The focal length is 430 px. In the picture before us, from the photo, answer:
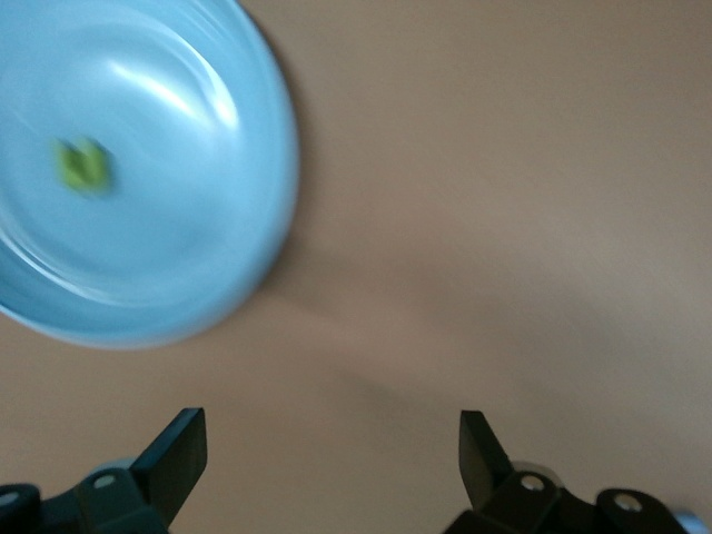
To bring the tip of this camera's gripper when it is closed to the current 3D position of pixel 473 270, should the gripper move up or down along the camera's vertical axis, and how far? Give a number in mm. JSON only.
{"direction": "up", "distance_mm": 63}

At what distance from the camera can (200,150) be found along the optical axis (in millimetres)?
223

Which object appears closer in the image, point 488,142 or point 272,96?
point 272,96

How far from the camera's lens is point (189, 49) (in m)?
0.210

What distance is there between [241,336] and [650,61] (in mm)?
260

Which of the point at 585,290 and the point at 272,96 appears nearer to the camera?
the point at 272,96

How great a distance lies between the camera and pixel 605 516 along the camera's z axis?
0.093 meters

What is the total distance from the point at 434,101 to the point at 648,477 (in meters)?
0.260

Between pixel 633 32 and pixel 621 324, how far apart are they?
0.152 meters

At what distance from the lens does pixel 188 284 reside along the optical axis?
0.230 meters

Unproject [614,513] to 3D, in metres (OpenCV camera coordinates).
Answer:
(0.055, 0.052, 0.092)

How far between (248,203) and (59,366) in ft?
0.519

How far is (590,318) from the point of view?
24.4 centimetres

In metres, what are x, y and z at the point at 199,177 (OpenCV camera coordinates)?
(-0.084, -0.050, 0.225)

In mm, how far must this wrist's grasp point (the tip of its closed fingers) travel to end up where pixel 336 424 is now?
102

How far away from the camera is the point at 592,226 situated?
232 mm

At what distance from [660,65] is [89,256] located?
315 millimetres

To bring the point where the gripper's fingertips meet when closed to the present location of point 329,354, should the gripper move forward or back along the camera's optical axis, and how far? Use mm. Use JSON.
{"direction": "forward", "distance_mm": 87}

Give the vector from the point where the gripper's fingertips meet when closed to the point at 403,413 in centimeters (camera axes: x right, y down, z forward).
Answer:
(3.7, 2.3, 9.4)

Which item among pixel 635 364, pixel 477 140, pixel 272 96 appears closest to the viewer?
pixel 272 96

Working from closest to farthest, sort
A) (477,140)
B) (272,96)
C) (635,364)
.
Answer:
(272,96)
(477,140)
(635,364)

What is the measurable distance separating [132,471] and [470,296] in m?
0.182

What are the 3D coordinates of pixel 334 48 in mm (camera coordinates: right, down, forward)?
(-13, -113, 216)

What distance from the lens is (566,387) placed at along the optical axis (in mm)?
253

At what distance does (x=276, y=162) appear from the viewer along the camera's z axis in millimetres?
211

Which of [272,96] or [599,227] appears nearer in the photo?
[272,96]

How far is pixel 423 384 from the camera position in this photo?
0.835 feet
